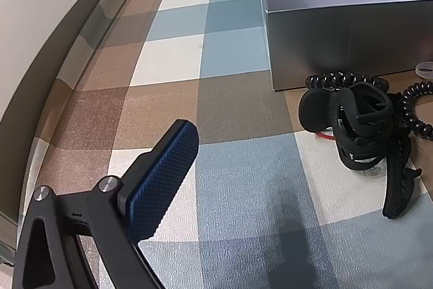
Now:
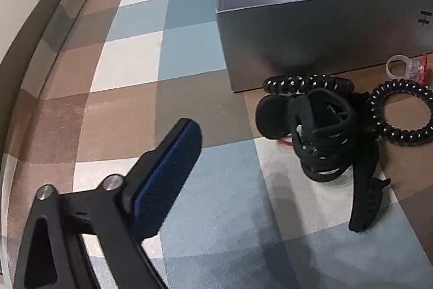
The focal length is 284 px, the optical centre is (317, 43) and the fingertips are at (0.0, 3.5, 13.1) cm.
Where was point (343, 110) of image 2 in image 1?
[381, 101]
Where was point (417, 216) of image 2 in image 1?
out of view
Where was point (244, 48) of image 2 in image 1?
[288, 48]
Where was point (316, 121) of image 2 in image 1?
[358, 109]
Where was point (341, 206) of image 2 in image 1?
[375, 194]
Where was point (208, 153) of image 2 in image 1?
[249, 145]
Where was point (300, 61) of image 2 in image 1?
[338, 63]
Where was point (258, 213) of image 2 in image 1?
[295, 200]
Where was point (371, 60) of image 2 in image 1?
[401, 66]
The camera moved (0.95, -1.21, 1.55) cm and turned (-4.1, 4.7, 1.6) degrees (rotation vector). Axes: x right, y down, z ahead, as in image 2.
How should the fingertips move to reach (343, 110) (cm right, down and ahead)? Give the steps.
Same point in image 1: (381, 101)
Lens distortion: small
Corrected for the turn = (381, 101) rotated by (4.1, -4.7, -1.6) degrees = (358, 78)
Disparity in y = 78 - 110 = -32 px
Pixels from centre = 78 - 43 = 35 px
Depth = (focal length · move down - pixels from centre · move ahead) / disparity = (284 · (-1.21) - 35 · 1.55) / (-32) = (-343.64 - 54.25) / (-32) = -397.89 / (-32) = 12.4 cm
Right of the camera = (x - centre x) · depth / focal length = (343 - 317) · 12.4 / 284 = 1.1 cm
Down from the camera = (y - centre y) · depth / focal length = (110 - 43) · 12.4 / 284 = 2.9 cm
Offset = (right, down, depth) - fingertips = (1.1, 2.9, 12.4) - (0.0, 3.5, 13.1) = (1.1, -0.6, -0.7) cm
Between the fingers? yes
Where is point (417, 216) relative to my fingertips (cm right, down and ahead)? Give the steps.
Same point in image 1: out of view, so can't triangulate
Depth ≈ 12.4 cm
Right of the camera ≈ 5.3 cm
Down from the camera ≈ 9.2 cm
Offset = (right, down, depth) - fingertips = (5.3, 9.2, 12.4) - (0.0, 3.5, 13.1) = (5.3, 5.7, -0.7) cm
Between the fingers? no
